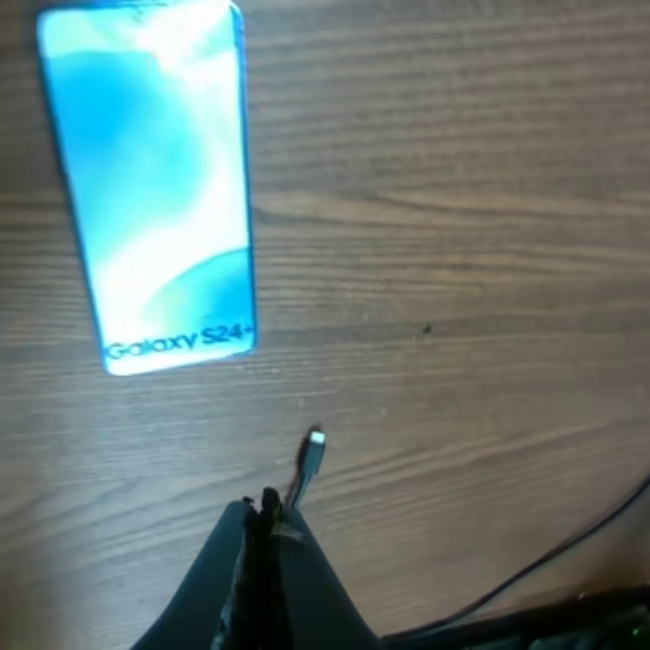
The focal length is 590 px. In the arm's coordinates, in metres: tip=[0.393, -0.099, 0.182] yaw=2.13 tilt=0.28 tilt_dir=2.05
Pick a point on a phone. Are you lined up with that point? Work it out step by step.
Phone: at (148, 181)
Spot straight below the gripper: (151, 216)
Error right in the image ≈ 0.000 m
Error up in the image ≈ 0.015 m
Image right, in the arm's axes = (cos(yaw), sin(yaw)) = (cos(2.13), sin(2.13)) = (-0.531, 0.848)
Image up, in the arm's axes = (-sin(yaw), cos(yaw)) = (-0.848, -0.531)
Move = error right × image right + error up × image up = 0.000 × (-0.531, 0.848) + 0.015 × (-0.848, -0.531) = (-0.013, -0.008) m
Target = tip + move = (0.393, -0.099) + (-0.013, -0.008) = (0.380, -0.107) m
Distance to move = √((-0.013)² + (-0.008)²) = 0.015 m
Lined up (within 0.02 m)? 0.015 < 0.02, so yes
